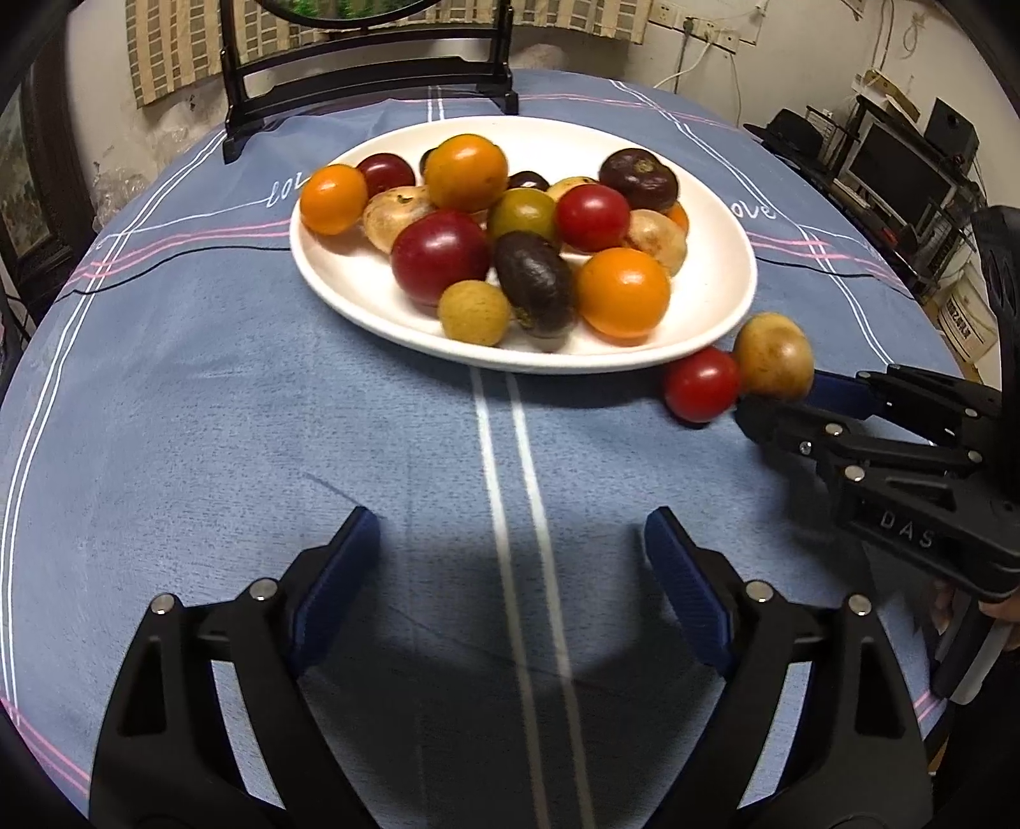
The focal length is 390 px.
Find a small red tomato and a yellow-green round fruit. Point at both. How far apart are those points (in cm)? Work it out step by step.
Small red tomato: pixel (702, 384), depth ≈ 13.5 cm
Yellow-green round fruit: pixel (472, 309), depth ≈ 13.0 cm
Difference in the image plane ≈ 8.8 cm
Depth difference = 13.5 - 13.0 = 0.5 cm
Total distance = sqrt(difference in the image plane^2 + depth difference^2) = sqrt(8.8^2 + 0.5^2) = 8.8 cm
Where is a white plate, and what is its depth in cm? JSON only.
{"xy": [713, 286], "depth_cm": 17.9}
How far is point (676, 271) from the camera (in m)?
0.170
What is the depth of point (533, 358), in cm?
12.1
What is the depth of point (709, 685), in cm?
9.4
